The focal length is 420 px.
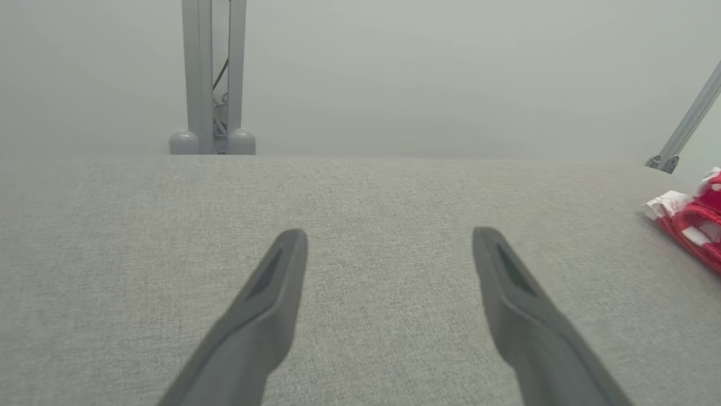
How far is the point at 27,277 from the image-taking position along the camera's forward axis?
8.07 inches

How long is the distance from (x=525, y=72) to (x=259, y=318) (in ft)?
2.290

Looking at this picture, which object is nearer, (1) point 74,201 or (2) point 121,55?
(1) point 74,201

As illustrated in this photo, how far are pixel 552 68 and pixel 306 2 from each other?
1.397 ft

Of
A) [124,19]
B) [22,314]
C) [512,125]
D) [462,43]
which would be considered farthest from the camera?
[512,125]

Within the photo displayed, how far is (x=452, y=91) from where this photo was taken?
656mm

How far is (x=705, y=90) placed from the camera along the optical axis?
81.3cm

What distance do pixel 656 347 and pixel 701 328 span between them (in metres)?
0.054

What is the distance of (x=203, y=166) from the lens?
319 millimetres

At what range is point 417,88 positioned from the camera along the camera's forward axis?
63.9cm

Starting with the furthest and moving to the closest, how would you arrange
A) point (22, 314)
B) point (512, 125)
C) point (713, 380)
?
point (512, 125) → point (713, 380) → point (22, 314)

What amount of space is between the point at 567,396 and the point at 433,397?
13.9cm

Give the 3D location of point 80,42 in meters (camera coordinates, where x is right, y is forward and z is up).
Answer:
(-0.309, 0.471, 0.178)

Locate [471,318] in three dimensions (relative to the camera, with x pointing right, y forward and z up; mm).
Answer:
(60, 226, -62)

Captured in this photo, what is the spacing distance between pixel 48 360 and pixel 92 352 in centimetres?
1.5

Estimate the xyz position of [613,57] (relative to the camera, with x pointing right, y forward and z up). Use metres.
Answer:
(0.451, 0.699, 0.260)

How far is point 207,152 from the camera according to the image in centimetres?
60.5

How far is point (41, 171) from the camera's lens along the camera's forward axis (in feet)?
0.929

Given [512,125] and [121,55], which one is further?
[512,125]

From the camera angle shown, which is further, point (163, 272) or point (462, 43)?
point (462, 43)

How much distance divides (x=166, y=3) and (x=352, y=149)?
322mm

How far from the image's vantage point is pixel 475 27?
597mm

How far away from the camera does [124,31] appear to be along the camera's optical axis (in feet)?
1.562
